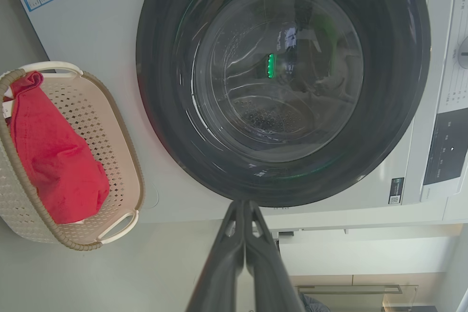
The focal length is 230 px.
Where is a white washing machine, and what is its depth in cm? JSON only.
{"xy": [301, 102], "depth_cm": 47.9}
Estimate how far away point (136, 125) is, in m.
0.506
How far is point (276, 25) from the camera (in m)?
0.432
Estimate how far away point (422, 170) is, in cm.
49.0
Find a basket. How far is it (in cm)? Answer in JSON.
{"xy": [78, 94], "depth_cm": 44.3}
